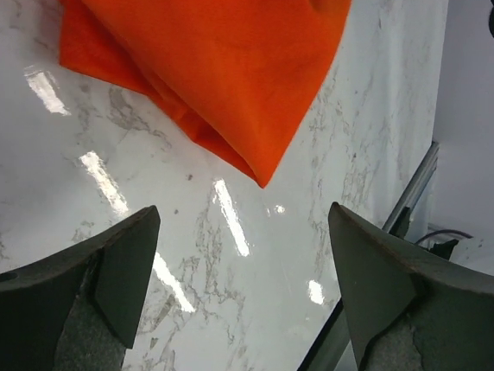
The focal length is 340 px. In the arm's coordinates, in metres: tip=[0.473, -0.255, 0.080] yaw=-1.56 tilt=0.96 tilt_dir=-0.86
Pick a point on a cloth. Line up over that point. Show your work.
Cloth: pixel (229, 41)
Going straight down, the gripper lands at: (156, 176)
Offset right in the image ≈ 0.020 m
Offset up in the image ≈ 0.071 m
Image right, in the arm's axes = (cos(yaw), sin(yaw)) = (cos(-1.56), sin(-1.56)) = (0.011, -1.000)
Image up, in the arm's axes = (-sin(yaw), cos(yaw)) = (1.000, 0.011)
Move = offset right × image right + offset up × image up = 0.020 × (0.011, -1.000) + 0.071 × (1.000, 0.011) = (0.071, -0.019) m
New position = tip + move = (0.473, -0.255) + (0.071, -0.019) = (0.544, -0.274) m
Distance to move = √(0.071² + (-0.019)²) = 0.073 m
Already lined up (within 0.02 m)? 0.073 ≥ 0.02, so no
